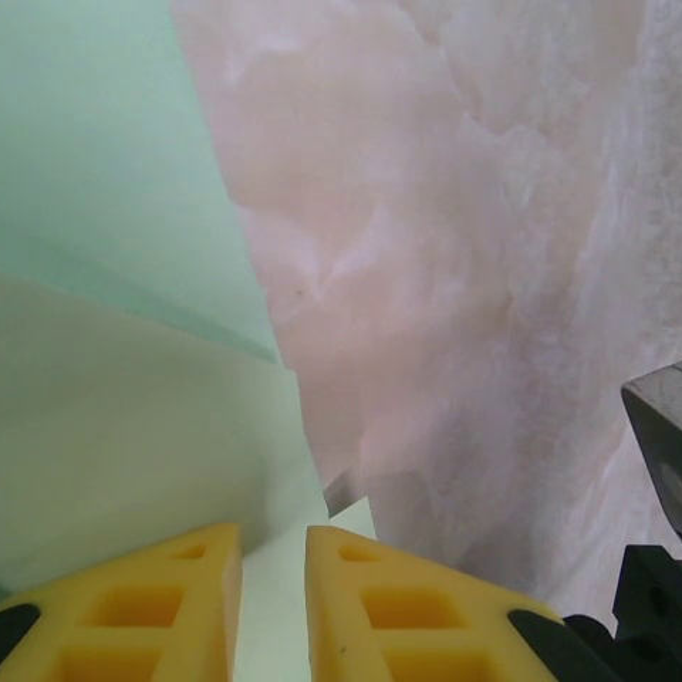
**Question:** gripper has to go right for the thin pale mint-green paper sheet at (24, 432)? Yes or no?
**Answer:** no

